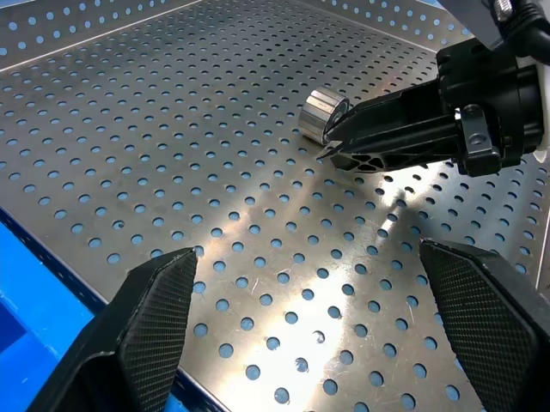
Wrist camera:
Give me the range from the camera to the spot at (529, 112).
=> ~14.6 cm.
please estimate depth for the spot at (354, 385)
=> ~14.9 cm.
How much deeper does the spot at (109, 67) sit in the image than the spot at (432, 152)?
=> ~11.6 cm.
